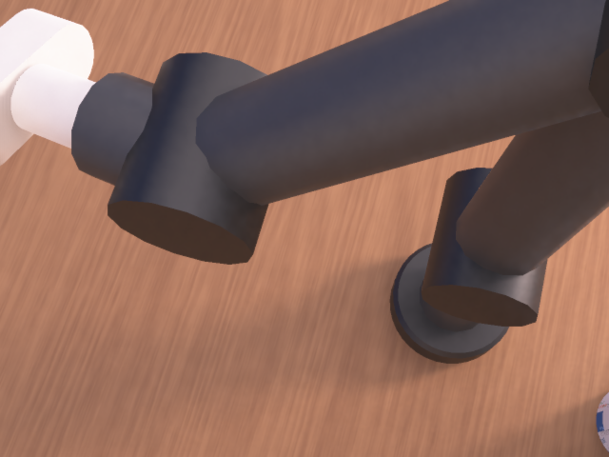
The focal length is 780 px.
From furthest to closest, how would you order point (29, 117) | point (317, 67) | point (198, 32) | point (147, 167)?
point (198, 32)
point (29, 117)
point (147, 167)
point (317, 67)

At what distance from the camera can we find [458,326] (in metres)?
0.683

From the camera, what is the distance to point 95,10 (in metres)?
0.856

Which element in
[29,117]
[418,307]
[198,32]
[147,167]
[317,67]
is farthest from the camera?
[198,32]

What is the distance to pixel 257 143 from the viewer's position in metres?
0.386

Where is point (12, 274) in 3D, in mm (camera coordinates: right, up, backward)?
(-281, -44, -753)

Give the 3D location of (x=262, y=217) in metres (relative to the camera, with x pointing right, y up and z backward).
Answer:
(-0.024, 0.006, -0.437)

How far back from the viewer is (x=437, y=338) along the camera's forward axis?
70.1 cm

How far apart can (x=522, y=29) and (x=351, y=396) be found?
0.478 m

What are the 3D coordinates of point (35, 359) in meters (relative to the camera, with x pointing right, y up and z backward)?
(-0.250, -0.121, -0.725)

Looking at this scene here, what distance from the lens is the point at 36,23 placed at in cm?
49.7

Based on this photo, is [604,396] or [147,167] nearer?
[147,167]

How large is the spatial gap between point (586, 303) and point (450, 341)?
151 millimetres

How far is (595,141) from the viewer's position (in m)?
0.352

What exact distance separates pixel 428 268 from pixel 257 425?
24.1cm

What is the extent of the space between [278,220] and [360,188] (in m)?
0.089

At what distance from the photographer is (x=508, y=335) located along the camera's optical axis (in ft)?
2.421

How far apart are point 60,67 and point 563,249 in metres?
0.505

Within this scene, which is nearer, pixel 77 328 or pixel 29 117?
pixel 29 117

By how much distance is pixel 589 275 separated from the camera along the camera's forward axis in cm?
75.9

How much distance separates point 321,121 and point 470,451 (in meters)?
0.445

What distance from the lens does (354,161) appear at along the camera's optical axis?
369mm

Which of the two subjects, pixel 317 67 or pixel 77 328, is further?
pixel 77 328
